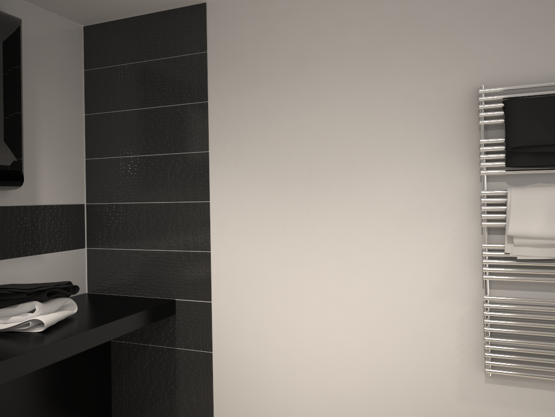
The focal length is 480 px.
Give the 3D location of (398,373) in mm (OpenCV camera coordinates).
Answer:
(578, 864, 2301)

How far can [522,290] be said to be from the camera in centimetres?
210

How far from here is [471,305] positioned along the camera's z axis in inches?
85.8

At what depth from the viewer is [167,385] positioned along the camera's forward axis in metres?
2.79

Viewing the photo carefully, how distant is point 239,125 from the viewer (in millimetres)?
2623

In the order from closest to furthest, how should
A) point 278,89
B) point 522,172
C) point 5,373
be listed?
1. point 5,373
2. point 522,172
3. point 278,89

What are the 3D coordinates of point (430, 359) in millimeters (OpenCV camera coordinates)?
(715, 776, 2244)

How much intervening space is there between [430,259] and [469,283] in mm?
195

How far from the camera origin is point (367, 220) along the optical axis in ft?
7.73

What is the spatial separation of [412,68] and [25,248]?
2226 mm

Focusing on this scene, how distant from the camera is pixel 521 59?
2108mm

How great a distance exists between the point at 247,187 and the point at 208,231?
0.34 m

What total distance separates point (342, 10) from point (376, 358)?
1727mm

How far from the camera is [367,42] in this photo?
2362 millimetres

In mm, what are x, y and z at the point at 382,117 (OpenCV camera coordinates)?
(512, -367, 2332)

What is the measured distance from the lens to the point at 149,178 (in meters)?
2.84

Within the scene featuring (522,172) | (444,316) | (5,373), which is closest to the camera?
(5,373)

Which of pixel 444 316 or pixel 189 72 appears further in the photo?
pixel 189 72

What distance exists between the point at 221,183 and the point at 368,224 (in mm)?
844

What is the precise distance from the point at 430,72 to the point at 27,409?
2.56m

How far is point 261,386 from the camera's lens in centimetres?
257

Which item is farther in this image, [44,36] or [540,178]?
[44,36]

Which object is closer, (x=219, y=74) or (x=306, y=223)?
(x=306, y=223)
